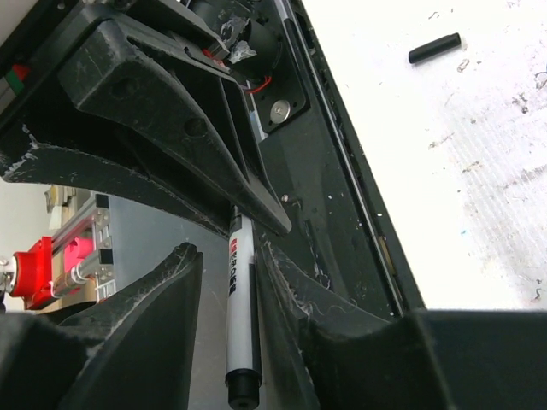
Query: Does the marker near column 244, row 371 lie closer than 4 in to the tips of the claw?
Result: Yes
